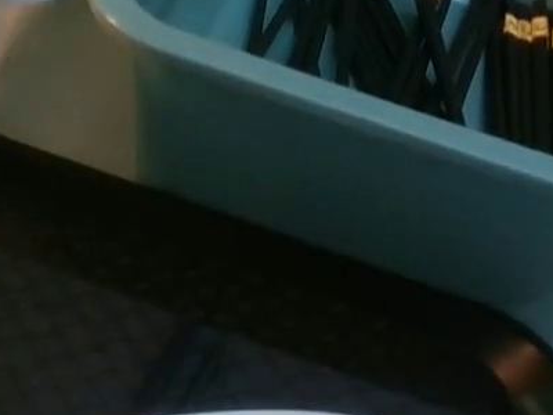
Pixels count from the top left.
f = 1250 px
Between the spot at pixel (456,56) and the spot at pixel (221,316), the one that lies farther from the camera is the spot at pixel (456,56).
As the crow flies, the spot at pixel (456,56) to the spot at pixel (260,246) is seven inches.
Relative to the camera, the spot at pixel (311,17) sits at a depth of twenty-three inches.
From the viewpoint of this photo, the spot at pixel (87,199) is seventeen inches away.
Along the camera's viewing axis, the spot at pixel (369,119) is fifteen inches out.
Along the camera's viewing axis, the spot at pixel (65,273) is seventeen inches out.
